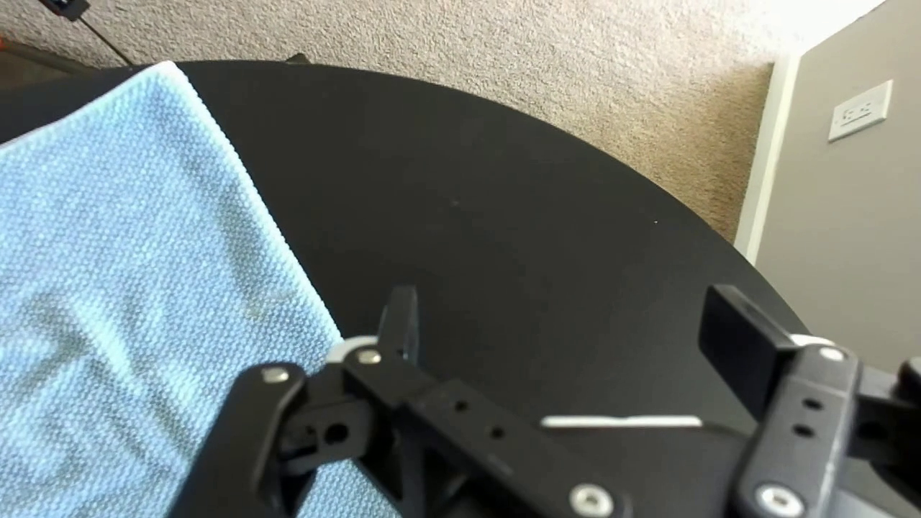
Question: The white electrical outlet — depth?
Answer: 103.4 cm

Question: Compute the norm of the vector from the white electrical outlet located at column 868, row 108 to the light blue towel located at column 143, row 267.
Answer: 125.2 cm

